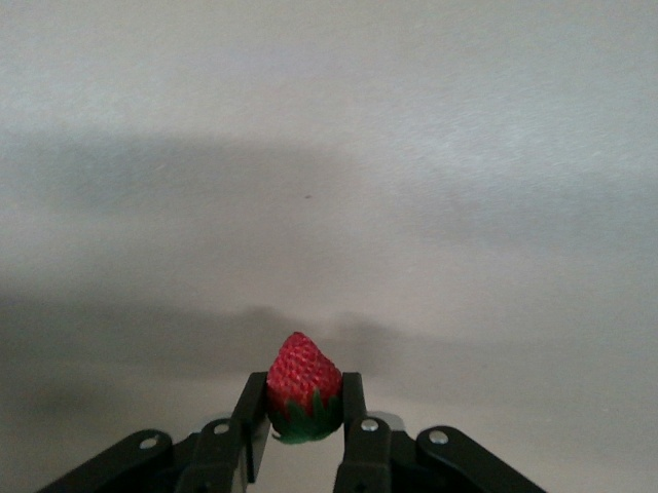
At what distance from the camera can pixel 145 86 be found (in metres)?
0.17

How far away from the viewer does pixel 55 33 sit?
16.3 cm

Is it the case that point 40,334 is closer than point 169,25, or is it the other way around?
point 169,25

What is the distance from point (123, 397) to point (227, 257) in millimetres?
94

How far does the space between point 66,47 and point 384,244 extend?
0.16 meters

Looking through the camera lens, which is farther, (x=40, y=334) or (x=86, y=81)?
(x=40, y=334)

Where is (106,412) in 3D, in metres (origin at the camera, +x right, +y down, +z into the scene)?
(-0.116, 0.085, 0.203)

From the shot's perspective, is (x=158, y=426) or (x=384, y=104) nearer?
(x=384, y=104)

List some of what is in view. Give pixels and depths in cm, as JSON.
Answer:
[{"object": "strawberry", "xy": [300, 371], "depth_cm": 14.6}]

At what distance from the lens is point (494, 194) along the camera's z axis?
7.10 inches

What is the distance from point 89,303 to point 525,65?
0.741 feet

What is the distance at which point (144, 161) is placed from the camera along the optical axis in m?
0.17

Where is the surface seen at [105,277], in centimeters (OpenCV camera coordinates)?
(-10.7, 1.4, 18.7)

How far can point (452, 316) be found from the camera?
194mm

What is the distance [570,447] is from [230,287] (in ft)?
0.65

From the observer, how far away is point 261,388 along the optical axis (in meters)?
0.14

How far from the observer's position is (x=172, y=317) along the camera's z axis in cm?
19.2

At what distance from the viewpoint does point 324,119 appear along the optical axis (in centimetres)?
17.2
